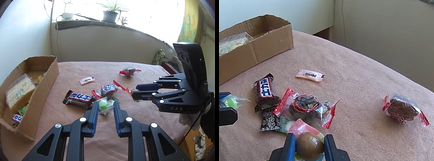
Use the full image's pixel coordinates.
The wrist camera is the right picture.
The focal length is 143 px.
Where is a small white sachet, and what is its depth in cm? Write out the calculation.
Pixel: (310, 75)
Opposite edges: (298, 72), (323, 78)
Apparent span = sqrt((323 - 298)^2 + (78 - 72)^2) = 26 px
True span ≈ 4.8 cm
Depth = focal length * true span / apparent span = 143 * 4.8 / 26 = 26.4 cm
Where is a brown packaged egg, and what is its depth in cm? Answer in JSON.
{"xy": [309, 145], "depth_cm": 11.5}
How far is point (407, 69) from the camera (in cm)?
52.5
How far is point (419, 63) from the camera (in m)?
0.466
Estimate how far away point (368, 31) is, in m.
0.567
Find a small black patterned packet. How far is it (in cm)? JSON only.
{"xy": [270, 123], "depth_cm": 18.9}
